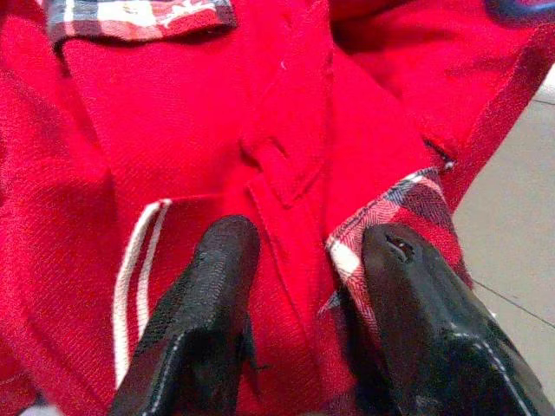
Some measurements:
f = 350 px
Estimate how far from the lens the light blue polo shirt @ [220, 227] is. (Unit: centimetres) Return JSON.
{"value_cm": null}
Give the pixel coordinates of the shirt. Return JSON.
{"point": [174, 130]}
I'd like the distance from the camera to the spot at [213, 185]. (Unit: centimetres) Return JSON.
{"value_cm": 11.1}
